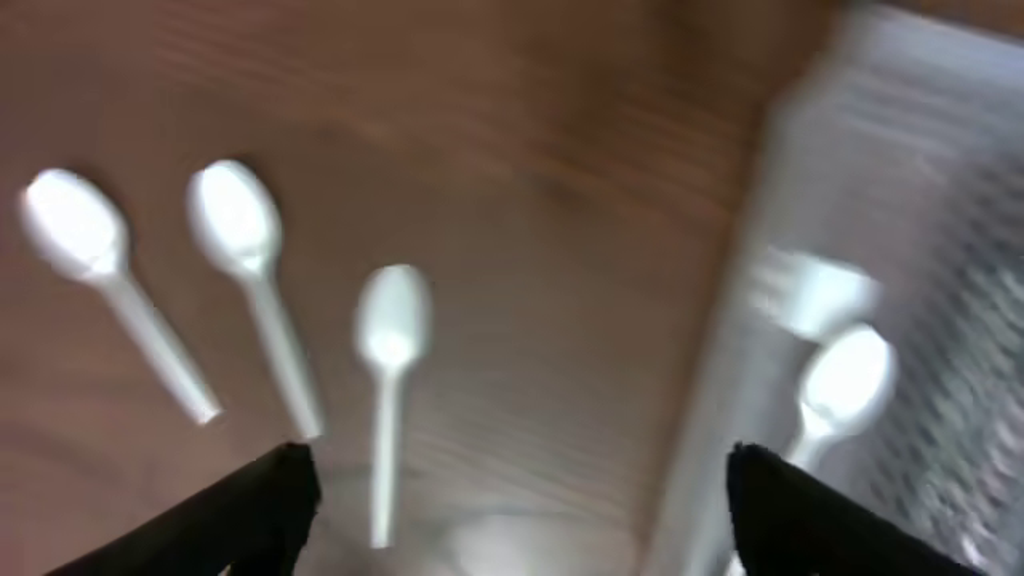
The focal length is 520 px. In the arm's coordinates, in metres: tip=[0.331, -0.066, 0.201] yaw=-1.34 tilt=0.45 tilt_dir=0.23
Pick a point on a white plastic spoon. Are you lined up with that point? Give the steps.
White plastic spoon: pixel (392, 322)
Where the gripper would land: (512, 343)
Gap right in the image: about -0.071 m
Gap up in the image: about 0.012 m
Image right, in the arm's axes = (cos(yaw), sin(yaw)) = (cos(-1.34), sin(-1.34)) = (0.229, -0.973)
Image up, in the arm's axes = (-sin(yaw), cos(yaw)) = (0.973, 0.229)
Move = gap right * image right + gap up * image up = -0.071 * (0.229, -0.973) + 0.012 * (0.973, 0.229) = (-0.005, 0.072) m
Target = tip + move = (0.331, -0.066) + (-0.005, 0.072) = (0.326, 0.006) m
Length of the move = sqrt((-0.005)^2 + 0.072^2) = 0.072 m
Lined up (within 0.02 m)? 0.072 >= 0.02, so no
